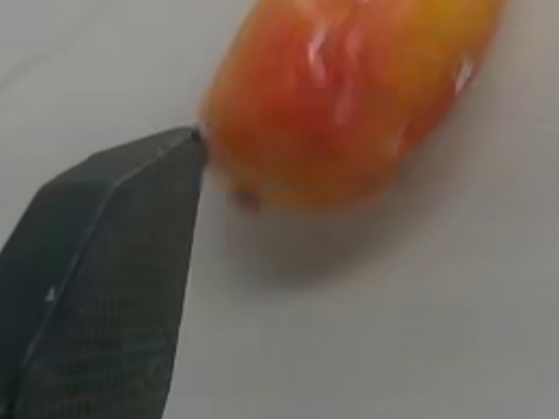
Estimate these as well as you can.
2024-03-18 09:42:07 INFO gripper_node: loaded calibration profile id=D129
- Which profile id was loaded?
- The loaded calibration profile id was D129.
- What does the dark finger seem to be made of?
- It looks like dark plastic.
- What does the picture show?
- A dark, tapered gripper finger is beside a shiny red and yellow object on a pale surface.
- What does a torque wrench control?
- How tightly a fastener is turned.
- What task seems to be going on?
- Possibly reaching for or picking up an object.
- Let me know the depth of the mango seen at (x=366, y=48). [m]
- ~0.178 metres
